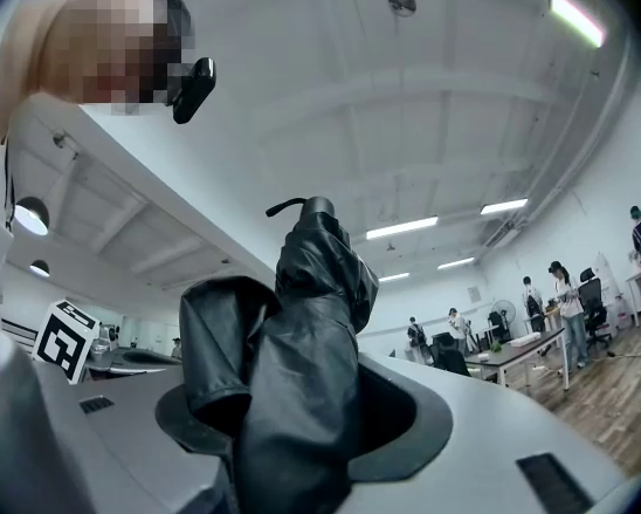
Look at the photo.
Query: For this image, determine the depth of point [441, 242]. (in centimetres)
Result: Depth: 473 cm.
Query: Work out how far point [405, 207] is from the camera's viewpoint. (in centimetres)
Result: Its depth is about 349 cm.
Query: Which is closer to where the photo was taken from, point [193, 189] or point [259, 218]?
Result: Point [193, 189] is the nearer one.
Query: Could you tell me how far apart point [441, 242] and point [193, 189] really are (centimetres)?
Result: Somewhere around 579 cm.
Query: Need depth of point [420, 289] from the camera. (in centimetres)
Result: That's 568 cm.
